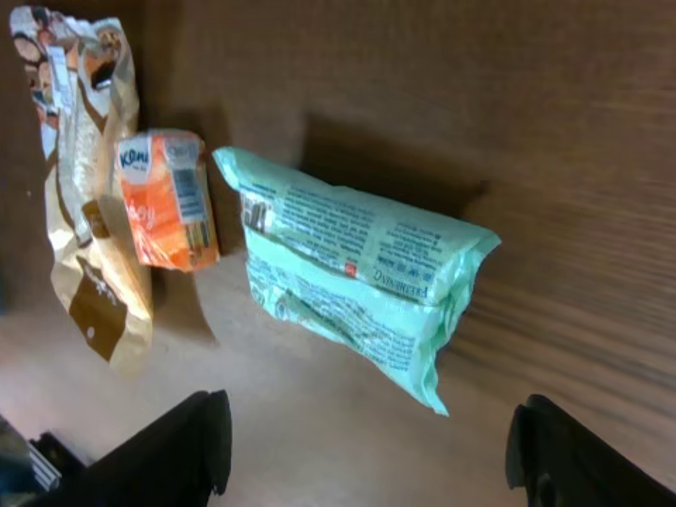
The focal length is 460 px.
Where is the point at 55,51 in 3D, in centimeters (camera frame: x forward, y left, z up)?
(31.2, 18.7, 13.5)

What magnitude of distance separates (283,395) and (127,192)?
14.6 cm

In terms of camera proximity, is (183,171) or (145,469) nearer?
(145,469)

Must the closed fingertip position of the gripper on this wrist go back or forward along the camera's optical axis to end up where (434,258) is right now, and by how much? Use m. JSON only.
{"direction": "forward", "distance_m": 0.057}

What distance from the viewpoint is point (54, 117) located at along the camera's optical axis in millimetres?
348

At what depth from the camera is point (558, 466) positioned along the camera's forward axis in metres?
0.073

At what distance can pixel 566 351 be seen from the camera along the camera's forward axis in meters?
0.161

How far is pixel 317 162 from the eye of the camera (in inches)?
8.33

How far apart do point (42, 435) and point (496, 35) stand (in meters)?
0.687

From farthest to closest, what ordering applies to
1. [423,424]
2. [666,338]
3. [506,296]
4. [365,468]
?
[365,468] → [423,424] → [506,296] → [666,338]

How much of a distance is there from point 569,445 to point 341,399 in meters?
0.182

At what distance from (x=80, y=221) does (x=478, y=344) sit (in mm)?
307

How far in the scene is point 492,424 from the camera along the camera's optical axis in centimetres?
18.8

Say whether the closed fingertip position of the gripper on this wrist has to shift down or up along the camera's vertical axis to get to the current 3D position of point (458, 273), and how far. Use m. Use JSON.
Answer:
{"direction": "up", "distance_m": 0.028}

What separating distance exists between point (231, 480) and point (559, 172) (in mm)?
309

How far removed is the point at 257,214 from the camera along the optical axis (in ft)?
0.648

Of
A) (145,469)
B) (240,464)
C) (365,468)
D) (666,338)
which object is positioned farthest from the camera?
(240,464)

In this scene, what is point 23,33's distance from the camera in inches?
12.91

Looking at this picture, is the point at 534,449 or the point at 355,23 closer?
the point at 534,449

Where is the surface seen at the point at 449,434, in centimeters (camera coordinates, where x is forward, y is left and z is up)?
(20.3, -5.1, -8.2)

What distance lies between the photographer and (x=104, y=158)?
27.9 cm

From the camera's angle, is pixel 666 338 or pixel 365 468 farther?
pixel 365 468

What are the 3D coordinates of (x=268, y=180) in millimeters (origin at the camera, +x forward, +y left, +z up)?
(191, 28, 30)

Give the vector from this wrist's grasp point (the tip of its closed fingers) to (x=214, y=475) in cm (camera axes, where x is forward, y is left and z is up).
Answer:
(0.0, 3.0, -1.1)

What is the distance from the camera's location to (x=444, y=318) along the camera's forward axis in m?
0.157

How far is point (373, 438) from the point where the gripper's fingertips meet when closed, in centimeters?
15.3

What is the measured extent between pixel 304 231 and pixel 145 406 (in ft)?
0.965
